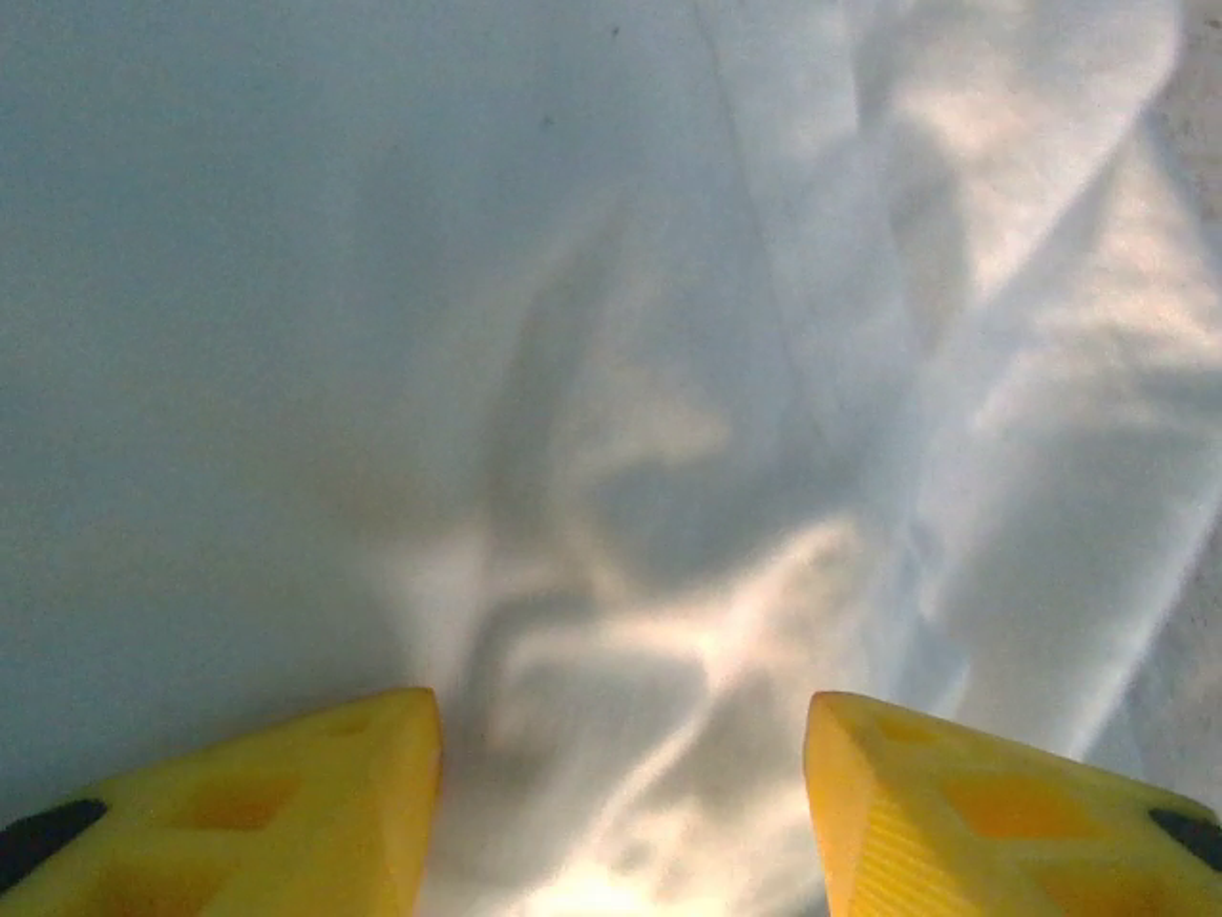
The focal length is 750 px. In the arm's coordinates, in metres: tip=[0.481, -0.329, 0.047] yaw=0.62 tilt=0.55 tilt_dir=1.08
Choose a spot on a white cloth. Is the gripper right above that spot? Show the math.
White cloth: at (354, 358)
Going straight down, the gripper lands at: (556, 660)
Offset right in the image ~ -0.025 m
Offset up in the image ~ 0.046 m
Image right, in the arm's axes = (cos(yaw), sin(yaw)) = (cos(0.62), sin(0.62)) = (0.814, 0.581)
Image up, in the arm's axes = (-sin(yaw), cos(yaw)) = (-0.581, 0.814)
Move = offset right * image right + offset up * image up = -0.025 * (0.814, 0.581) + 0.046 * (-0.581, 0.814) = (-0.047, 0.023) m
Goal = tip + move = (0.481, -0.329) + (-0.047, 0.023) = (0.434, -0.306) m
Length of the move = sqrt((-0.047)**2 + 0.023**2) = 0.052 m
Lined up (within 0.02 m)? 0.052 >= 0.02, so no
